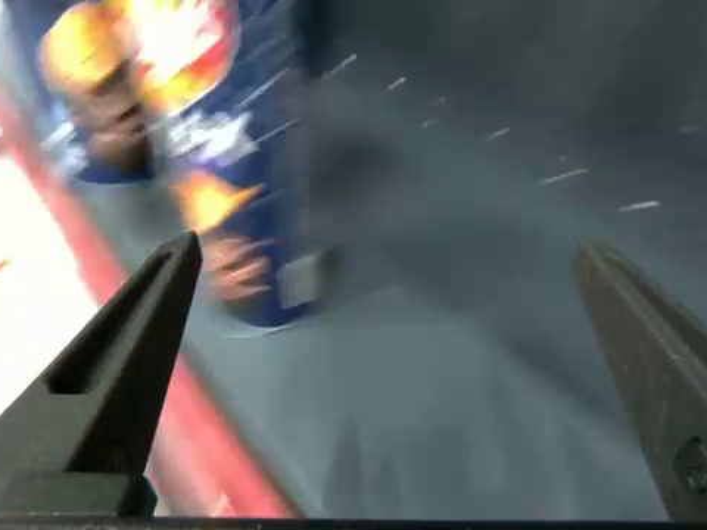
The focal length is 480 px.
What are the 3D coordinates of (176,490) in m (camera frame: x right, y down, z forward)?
(-0.093, 0.119, 0.252)

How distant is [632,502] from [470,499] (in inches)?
3.03

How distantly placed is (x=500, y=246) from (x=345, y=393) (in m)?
0.166

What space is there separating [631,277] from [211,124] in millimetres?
154

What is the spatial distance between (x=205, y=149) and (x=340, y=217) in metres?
0.183

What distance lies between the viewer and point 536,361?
0.922 feet

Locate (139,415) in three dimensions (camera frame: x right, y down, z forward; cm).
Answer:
(-3.8, 2.7, 8.6)

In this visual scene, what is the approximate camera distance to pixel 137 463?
0.085 m

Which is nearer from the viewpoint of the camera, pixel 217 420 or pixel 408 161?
pixel 217 420

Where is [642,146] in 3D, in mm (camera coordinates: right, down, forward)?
(191, -78, 315)

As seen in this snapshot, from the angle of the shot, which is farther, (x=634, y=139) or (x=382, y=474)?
(x=634, y=139)

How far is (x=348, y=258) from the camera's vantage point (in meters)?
0.338

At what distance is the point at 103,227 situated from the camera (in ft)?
1.170

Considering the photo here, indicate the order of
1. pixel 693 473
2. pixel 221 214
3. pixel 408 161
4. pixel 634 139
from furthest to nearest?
pixel 408 161 → pixel 634 139 → pixel 221 214 → pixel 693 473

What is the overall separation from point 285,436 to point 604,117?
0.290 m

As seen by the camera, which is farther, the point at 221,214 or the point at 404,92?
the point at 404,92

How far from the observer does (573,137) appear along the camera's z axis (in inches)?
13.65

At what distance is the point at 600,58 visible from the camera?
31.1cm

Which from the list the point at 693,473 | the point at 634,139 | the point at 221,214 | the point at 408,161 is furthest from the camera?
the point at 408,161

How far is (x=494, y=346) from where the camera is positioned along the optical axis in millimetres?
288

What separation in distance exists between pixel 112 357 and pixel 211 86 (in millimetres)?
126

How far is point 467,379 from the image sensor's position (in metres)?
0.270

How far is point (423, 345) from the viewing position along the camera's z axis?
285 mm
